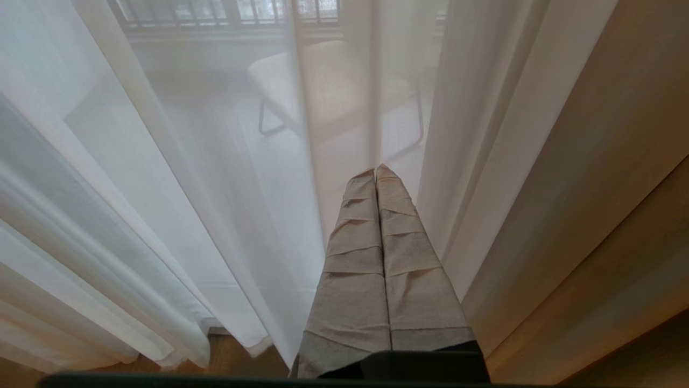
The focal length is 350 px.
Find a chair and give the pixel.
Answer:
(328, 91)

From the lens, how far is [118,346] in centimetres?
102.5

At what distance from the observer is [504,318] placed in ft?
2.069

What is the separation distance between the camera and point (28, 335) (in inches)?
35.35

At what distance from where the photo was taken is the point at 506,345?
2.195ft

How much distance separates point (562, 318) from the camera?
0.514 metres

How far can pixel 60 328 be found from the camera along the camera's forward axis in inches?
35.63

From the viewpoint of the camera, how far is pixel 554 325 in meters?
0.534

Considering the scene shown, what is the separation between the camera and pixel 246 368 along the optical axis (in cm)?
106.9
